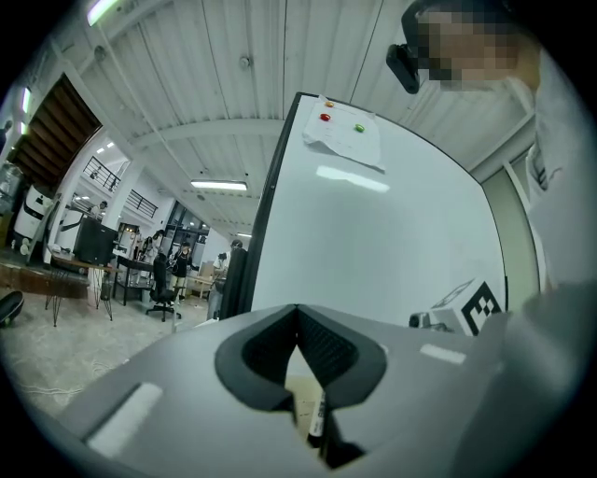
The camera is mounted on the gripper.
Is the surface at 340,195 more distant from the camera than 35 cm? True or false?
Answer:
false
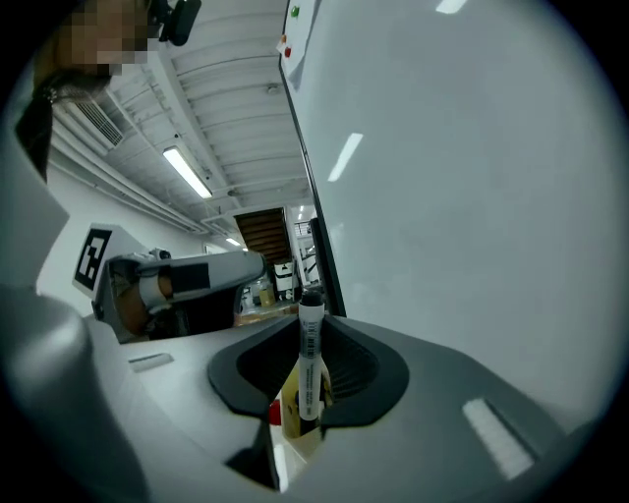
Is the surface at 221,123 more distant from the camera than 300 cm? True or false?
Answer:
false
